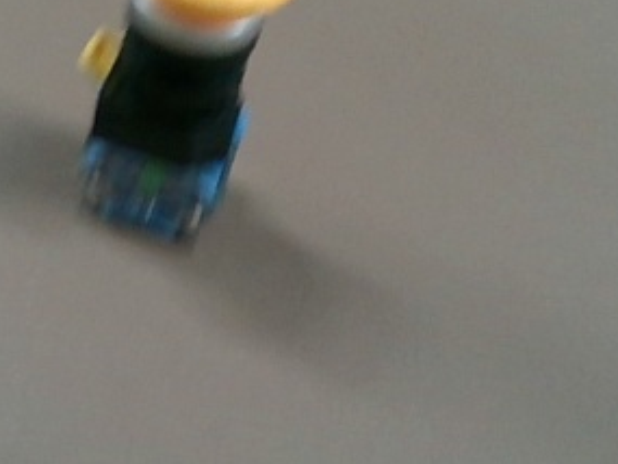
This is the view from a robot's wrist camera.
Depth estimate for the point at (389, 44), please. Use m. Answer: 0.30 m
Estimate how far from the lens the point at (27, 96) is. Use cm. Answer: 23 cm
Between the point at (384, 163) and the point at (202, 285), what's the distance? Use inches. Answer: 3 in
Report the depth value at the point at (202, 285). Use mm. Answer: 208 mm
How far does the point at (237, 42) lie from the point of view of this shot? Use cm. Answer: 17 cm
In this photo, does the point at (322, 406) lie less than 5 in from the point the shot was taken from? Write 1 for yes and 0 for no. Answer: 0
